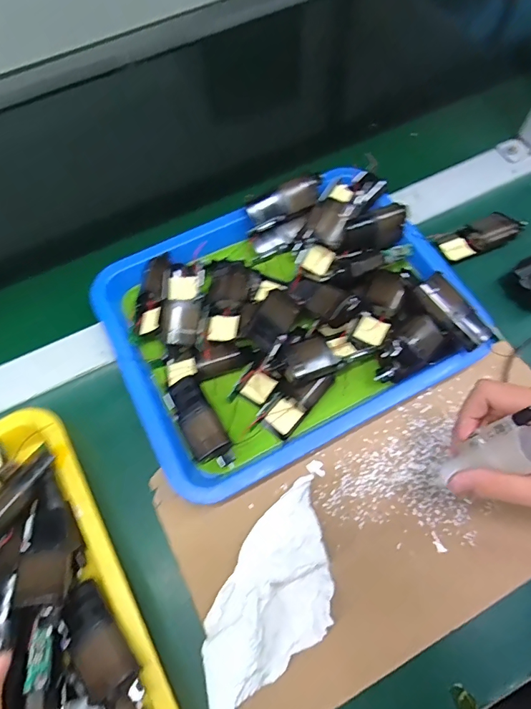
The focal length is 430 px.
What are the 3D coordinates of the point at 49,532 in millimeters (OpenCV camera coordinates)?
(-174, 143, 346)

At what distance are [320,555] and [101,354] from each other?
292 mm

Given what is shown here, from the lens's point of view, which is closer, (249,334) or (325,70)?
(249,334)

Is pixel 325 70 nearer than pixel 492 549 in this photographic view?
No

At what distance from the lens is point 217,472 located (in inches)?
14.79

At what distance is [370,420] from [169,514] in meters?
0.201

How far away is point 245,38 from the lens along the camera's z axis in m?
0.885

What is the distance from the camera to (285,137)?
3.365ft

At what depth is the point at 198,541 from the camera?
37.3 centimetres

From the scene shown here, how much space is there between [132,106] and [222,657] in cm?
113.9

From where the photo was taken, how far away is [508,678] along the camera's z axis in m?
0.329

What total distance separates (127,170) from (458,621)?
3.880 ft

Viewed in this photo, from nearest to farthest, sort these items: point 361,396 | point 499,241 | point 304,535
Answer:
point 304,535, point 361,396, point 499,241

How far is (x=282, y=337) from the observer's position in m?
0.390

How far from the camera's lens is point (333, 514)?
1.225ft

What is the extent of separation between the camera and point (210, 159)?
111.3 centimetres

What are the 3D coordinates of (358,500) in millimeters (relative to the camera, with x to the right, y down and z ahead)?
(82, 128, 378)

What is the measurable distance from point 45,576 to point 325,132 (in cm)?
99.7

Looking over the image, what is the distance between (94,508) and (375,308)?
0.305 meters

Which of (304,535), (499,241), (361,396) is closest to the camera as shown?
(304,535)

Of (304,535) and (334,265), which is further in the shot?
(334,265)

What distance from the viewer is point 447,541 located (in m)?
0.361

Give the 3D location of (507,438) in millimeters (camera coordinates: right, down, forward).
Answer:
(163, 57, 289)
